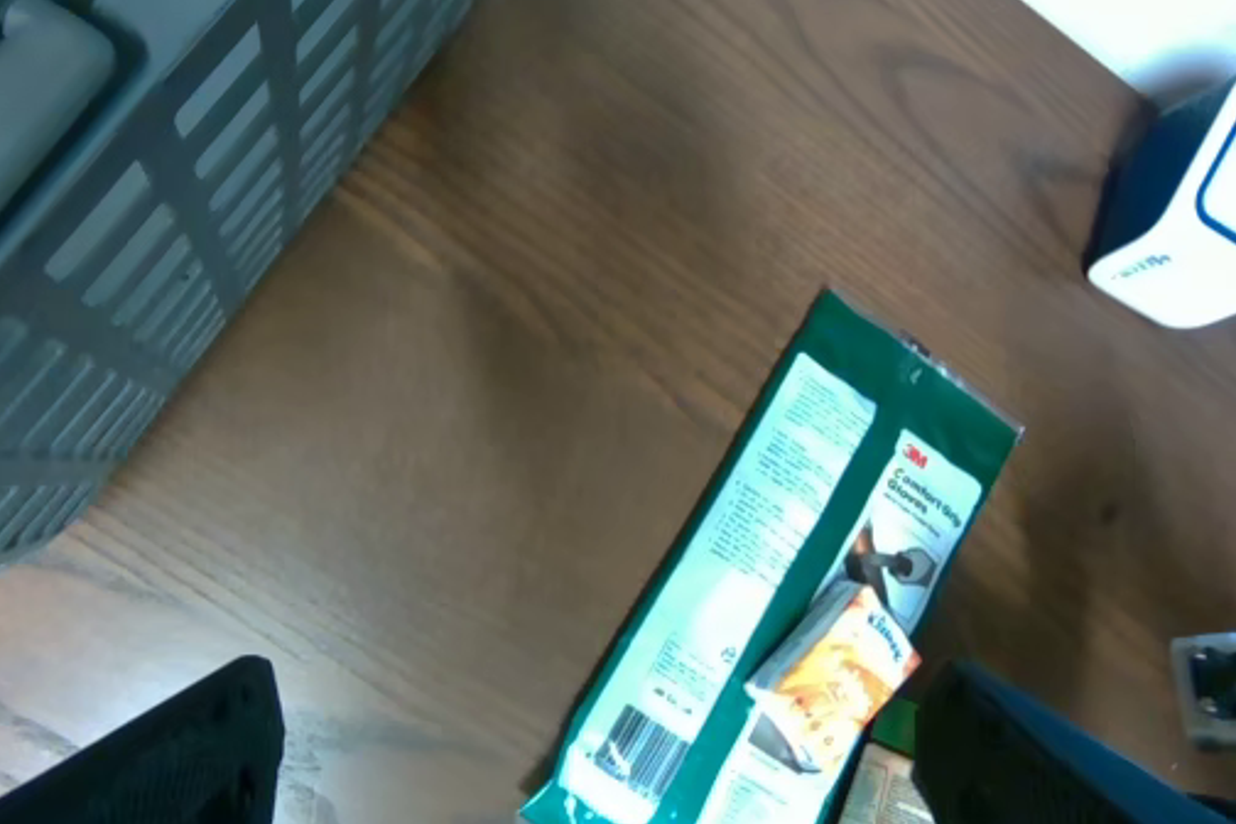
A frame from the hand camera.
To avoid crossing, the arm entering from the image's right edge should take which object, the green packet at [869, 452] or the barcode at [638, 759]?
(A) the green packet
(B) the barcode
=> (A)
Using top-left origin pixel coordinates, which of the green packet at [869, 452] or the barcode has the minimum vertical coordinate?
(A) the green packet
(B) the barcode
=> (A)
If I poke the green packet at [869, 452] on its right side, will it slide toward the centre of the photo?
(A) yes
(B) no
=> (A)
